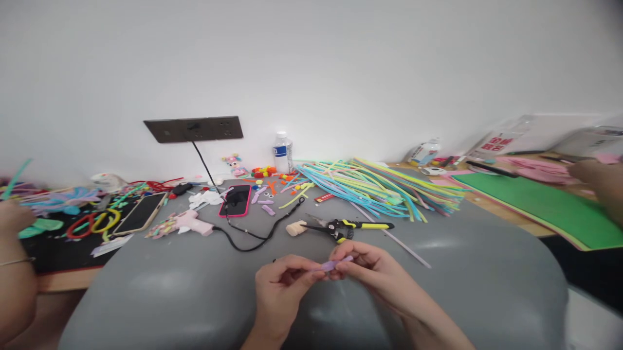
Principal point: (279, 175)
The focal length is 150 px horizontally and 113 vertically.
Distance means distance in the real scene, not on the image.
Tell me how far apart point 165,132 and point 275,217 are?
1.441 feet

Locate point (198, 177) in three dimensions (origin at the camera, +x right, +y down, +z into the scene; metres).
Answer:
(-0.316, 0.009, 0.595)

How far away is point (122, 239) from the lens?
367 mm

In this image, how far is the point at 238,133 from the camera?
18.23 inches

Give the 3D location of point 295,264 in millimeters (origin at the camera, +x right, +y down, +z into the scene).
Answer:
(21, 149, 192)

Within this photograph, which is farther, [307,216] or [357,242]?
[307,216]

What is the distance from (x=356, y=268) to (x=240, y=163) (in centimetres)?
47.7

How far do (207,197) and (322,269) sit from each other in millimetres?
375

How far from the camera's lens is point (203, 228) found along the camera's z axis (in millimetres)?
349

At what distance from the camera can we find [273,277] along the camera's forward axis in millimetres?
195

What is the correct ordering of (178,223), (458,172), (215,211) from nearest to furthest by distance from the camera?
1. (178,223)
2. (215,211)
3. (458,172)

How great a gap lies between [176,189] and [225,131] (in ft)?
0.99

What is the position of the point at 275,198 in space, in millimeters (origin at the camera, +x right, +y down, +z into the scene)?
(-9, 87, 439)

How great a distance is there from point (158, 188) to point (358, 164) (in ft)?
2.35

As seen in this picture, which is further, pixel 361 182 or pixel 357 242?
pixel 361 182

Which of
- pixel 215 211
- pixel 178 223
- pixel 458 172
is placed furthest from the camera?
pixel 458 172

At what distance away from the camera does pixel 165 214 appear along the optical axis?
42.2cm

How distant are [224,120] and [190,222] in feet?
1.20

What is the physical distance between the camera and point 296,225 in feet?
1.10

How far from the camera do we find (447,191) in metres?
0.34

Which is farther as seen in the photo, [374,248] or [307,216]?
[307,216]

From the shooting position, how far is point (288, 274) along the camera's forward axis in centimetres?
22.0

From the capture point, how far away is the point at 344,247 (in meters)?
0.21
